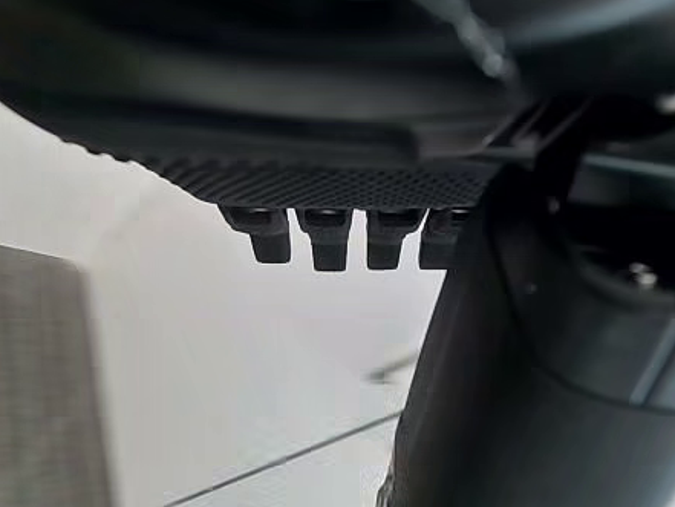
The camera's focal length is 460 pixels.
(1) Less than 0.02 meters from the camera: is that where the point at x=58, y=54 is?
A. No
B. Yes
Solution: A
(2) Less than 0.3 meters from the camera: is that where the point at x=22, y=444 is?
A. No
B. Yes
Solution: A
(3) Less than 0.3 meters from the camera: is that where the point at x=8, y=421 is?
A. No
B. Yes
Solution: A
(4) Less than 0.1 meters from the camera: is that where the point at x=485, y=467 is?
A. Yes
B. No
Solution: A
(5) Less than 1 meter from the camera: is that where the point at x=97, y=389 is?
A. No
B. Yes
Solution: B
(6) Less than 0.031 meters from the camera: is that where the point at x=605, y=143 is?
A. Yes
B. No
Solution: B
